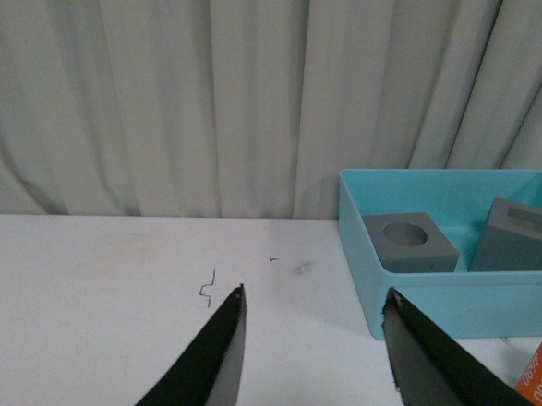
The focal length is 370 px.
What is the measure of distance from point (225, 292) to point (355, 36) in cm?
34.9

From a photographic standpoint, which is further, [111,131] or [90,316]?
[111,131]

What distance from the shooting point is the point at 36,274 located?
0.49 metres

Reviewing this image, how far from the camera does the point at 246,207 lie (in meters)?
0.60

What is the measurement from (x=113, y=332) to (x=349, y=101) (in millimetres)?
403

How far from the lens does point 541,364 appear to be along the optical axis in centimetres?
29.9

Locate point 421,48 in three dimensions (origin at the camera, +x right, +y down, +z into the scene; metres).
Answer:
(0.190, -0.195, 0.466)

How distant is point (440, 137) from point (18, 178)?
0.64 metres

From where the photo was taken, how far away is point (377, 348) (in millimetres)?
388

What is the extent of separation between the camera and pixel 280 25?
0.44 m

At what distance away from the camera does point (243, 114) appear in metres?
0.50

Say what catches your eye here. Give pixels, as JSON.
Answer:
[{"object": "blue box", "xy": [440, 305]}]

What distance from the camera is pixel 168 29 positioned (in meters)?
0.44

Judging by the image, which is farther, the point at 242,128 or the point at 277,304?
the point at 242,128

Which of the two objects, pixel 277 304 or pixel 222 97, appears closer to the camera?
pixel 277 304

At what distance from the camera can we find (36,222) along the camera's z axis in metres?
0.60

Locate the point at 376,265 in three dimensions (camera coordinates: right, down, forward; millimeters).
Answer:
(105, 62, 365)

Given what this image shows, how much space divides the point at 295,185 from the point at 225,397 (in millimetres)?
501
